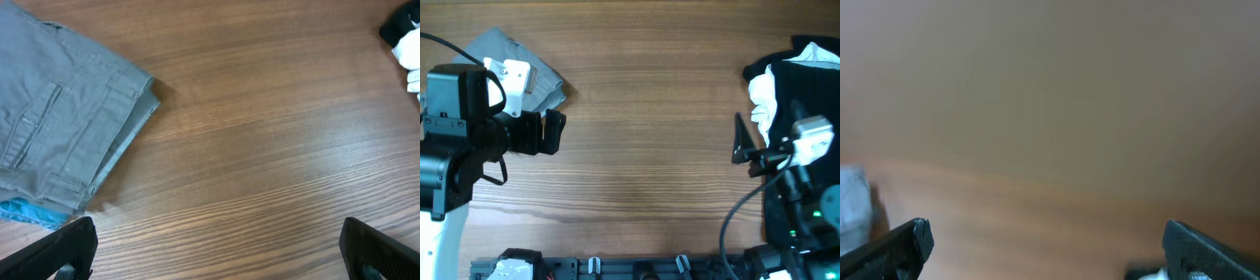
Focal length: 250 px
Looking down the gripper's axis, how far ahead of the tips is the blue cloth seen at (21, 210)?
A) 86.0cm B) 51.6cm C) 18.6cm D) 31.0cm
C) 18.6cm

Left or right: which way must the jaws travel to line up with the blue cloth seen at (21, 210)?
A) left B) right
A) left

